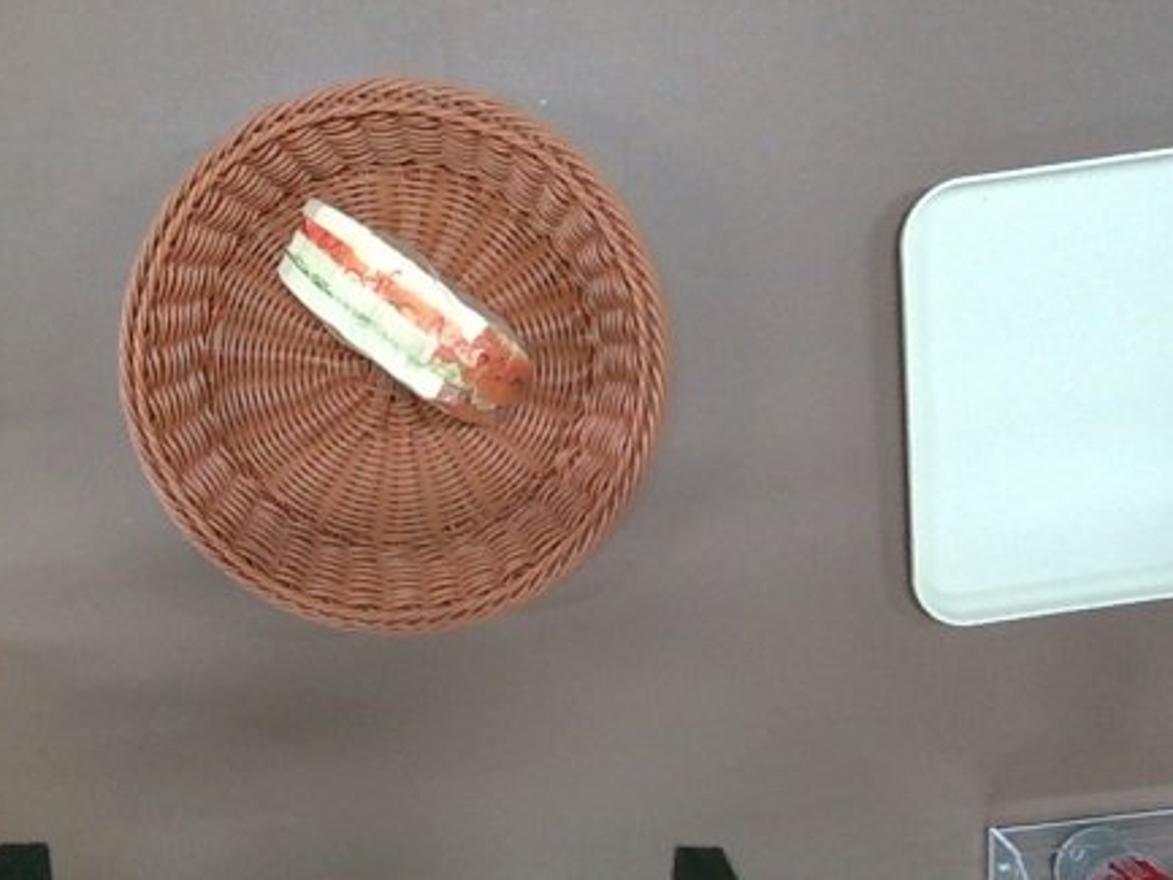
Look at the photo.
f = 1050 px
Prompt: To put the cream tray at (1120, 380) dead centre, is aiming the camera a bit more to the right the correct fix?
Response: yes

Prompt: If the goal is to get the cream tray at (1120, 380) farther from the photo's vertical midline, should I tap its left or right side?
Response: left

Prompt: To hold on to the reddish-brown woven basket at (361, 499) for as long as possible while panning, which way should the camera go, right or left?
Response: left

